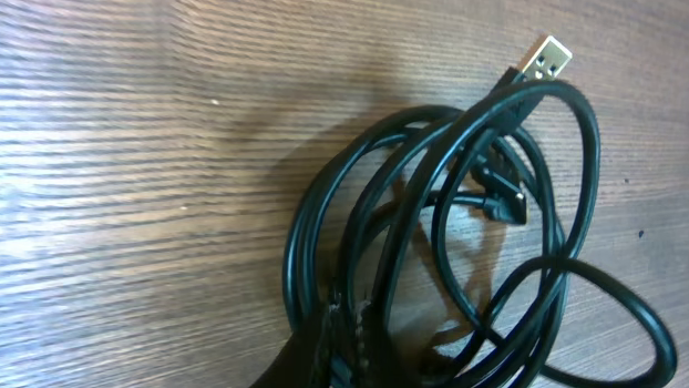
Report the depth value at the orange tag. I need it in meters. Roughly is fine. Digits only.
no orange tag visible

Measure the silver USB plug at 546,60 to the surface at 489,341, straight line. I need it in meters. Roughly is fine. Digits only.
0.13

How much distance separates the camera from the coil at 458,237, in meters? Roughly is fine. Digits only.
0.16

